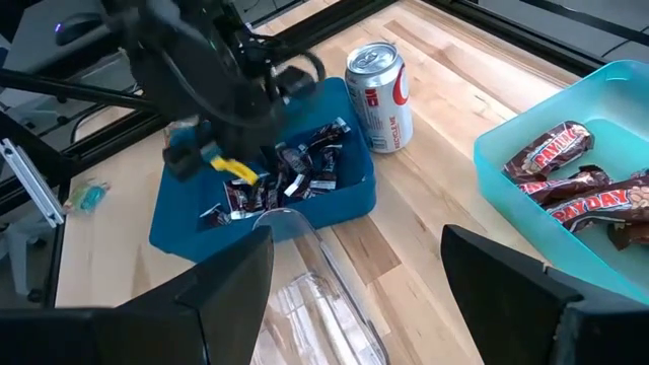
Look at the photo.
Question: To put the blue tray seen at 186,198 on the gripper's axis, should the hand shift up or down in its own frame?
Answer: down

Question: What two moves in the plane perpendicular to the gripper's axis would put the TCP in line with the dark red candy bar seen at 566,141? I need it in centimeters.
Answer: 22.4 cm to the right, then 2.1 cm down

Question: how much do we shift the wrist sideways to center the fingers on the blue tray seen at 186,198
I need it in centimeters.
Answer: 20.1 cm to the left

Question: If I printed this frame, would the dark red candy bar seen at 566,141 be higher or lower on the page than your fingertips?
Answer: higher

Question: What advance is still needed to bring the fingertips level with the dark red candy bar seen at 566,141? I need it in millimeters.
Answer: 225 mm

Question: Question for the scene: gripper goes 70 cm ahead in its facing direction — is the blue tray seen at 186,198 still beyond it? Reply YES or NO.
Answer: NO

